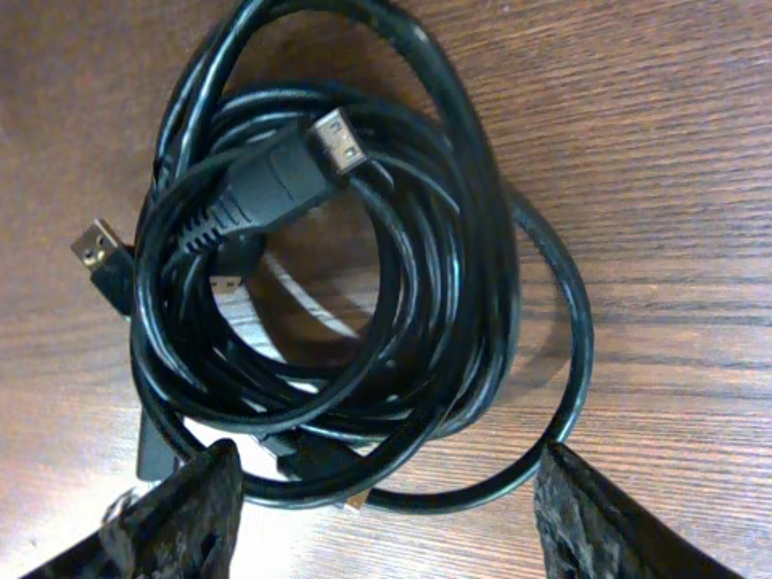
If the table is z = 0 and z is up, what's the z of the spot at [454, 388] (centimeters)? It's 3.6 centimeters up.
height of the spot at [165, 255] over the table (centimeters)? It's 5.3 centimeters up.
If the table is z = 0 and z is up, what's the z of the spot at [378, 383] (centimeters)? Its height is 2.3 centimeters.
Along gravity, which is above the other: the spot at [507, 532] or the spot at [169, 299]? The spot at [169, 299] is higher.
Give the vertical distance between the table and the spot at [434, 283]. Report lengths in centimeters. It's 1.9 centimeters up.
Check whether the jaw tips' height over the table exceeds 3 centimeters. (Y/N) Y
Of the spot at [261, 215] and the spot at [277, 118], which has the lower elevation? It's the spot at [277, 118].
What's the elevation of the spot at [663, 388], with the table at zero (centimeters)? Its height is 0.0 centimeters.
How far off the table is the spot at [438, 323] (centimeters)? Its height is 2.1 centimeters.
